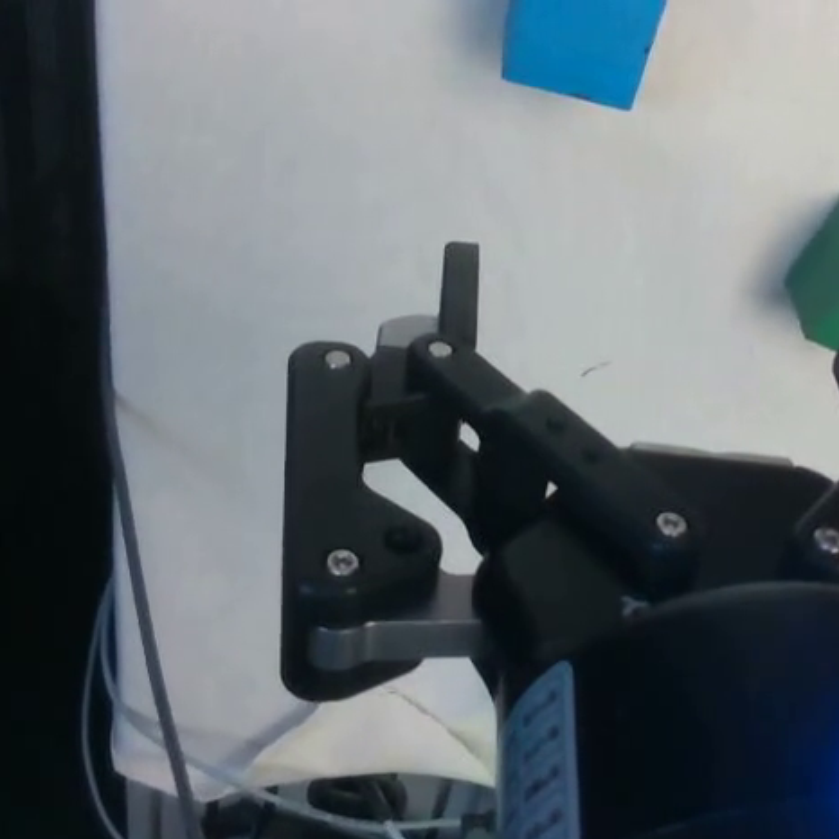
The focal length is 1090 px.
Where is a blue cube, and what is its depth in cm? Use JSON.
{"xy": [582, 49], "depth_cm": 39.1}
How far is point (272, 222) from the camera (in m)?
0.492
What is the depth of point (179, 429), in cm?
56.9
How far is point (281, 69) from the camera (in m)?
0.447
